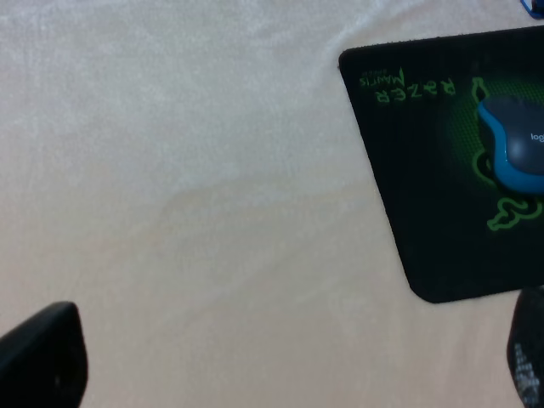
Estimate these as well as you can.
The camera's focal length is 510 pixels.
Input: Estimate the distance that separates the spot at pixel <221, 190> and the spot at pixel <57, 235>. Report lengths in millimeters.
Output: It comes to 123 mm.
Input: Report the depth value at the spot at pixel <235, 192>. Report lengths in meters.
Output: Its depth is about 0.399 m.
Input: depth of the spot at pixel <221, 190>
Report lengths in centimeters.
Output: Roughly 39.9 cm.
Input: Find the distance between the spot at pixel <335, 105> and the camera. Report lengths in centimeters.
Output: 44.5 cm or so.
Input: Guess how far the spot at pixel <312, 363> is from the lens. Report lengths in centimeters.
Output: About 33.7 cm from the camera.
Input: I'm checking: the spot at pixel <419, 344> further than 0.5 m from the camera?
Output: No.
